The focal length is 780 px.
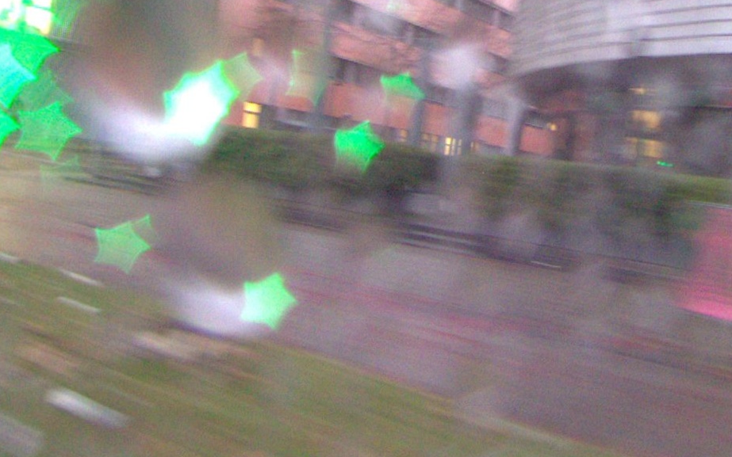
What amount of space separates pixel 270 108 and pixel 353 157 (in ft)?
86.8

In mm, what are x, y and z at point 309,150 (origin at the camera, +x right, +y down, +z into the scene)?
(-1036, -1459, 15301)

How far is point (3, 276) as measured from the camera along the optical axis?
22.0 ft

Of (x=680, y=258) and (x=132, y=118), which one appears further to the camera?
(x=132, y=118)

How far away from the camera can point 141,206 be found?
14.4 metres

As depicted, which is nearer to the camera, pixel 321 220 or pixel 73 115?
pixel 321 220

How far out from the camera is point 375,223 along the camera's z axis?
559 inches

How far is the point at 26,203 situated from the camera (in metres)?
13.1

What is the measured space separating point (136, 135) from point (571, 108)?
2492 centimetres

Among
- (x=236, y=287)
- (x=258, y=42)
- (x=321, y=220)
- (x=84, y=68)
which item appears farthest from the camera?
(x=258, y=42)

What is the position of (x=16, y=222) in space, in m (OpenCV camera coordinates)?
(-4.43, -0.10, 10.83)

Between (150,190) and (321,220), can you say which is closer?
(321,220)

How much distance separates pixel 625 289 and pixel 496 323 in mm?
3428

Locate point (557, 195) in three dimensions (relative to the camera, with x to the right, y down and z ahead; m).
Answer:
(2.90, -0.48, 11.53)

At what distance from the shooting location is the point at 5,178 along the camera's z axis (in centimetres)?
1773

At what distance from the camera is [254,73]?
141ft

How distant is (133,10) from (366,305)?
110 ft

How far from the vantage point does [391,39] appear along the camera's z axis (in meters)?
51.3

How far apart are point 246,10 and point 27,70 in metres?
11.8

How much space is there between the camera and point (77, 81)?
3587cm

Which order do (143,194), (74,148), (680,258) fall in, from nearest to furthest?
(680,258) → (143,194) → (74,148)

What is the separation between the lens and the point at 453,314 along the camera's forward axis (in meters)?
7.23

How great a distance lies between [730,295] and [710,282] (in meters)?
0.21
